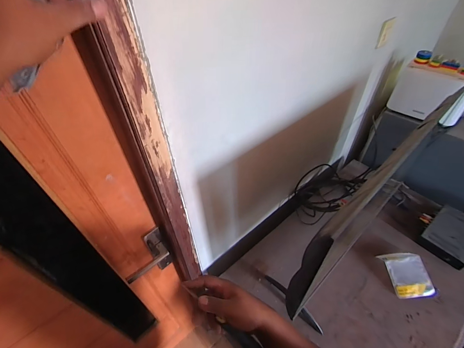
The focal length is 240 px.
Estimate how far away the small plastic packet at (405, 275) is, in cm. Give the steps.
Edge pixels: (376, 256), (435, 293)
True size ≈ 22.1 cm
Size in the image = √((435 - 376)² + (293 - 256)²) = 70 px
Distance from the camera = focal length × true size / size in the image = 240 × 22.1 / 70 = 75.8 cm
